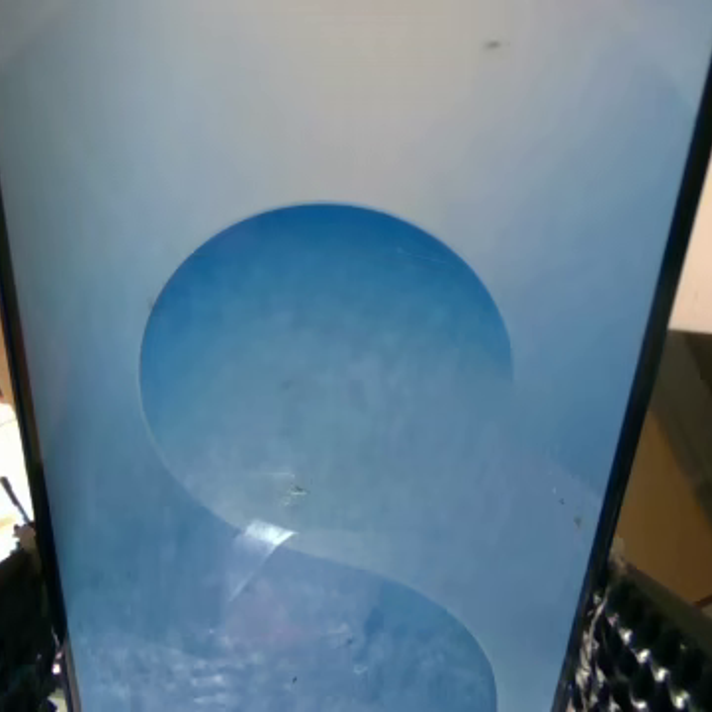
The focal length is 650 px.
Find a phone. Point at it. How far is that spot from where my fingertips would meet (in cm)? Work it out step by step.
Where the fingertips would meet: at (318, 584), depth ~ 9.5 cm
Phone: at (341, 198), depth ~ 7.3 cm
Forward = object depth - fingertip depth = 7.3 - 9.5 = -2.2 cm
Right of the fingertips ~ 0.3 cm
Down from the fingertips ~ -5.2 cm
Distance = sqrt(forward**2 + right**2 + down**2) = sqrt((-2.2)**2 + 0.3**2 + (-5.2)**2) = 5.7 cm
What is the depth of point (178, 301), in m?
0.077
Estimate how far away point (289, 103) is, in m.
0.071
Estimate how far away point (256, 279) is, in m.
0.076
